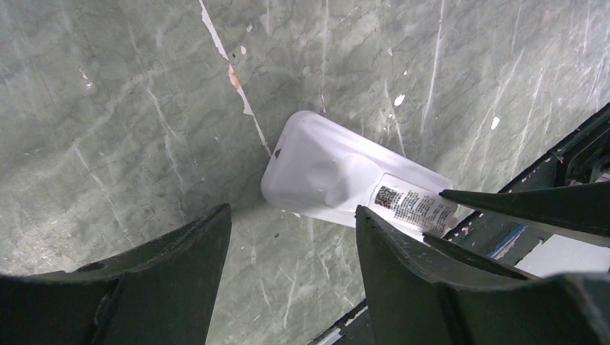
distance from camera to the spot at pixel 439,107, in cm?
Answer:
roughly 20.0cm
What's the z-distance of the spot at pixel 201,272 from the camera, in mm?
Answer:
roughly 109mm
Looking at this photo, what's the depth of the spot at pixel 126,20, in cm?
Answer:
roughly 10.8cm
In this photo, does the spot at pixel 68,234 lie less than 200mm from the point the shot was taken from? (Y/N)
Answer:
Y
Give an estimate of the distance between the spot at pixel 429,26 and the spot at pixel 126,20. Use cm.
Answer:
roughly 15.1cm
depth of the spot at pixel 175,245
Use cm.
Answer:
roughly 9.2cm
